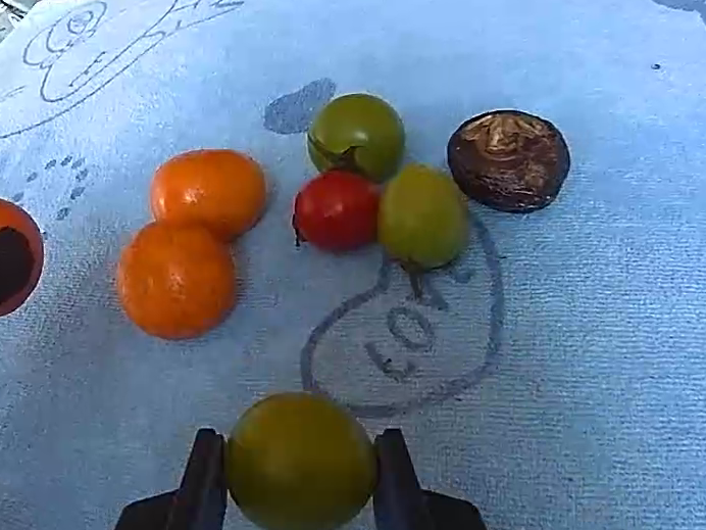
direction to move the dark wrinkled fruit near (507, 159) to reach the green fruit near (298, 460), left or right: left
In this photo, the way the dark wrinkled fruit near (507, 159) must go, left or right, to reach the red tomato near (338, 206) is left.
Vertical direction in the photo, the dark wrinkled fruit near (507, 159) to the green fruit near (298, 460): down.
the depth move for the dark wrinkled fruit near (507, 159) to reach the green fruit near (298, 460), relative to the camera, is closer
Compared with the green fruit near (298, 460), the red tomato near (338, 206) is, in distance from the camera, farther.
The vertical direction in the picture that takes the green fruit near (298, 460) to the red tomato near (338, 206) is up.
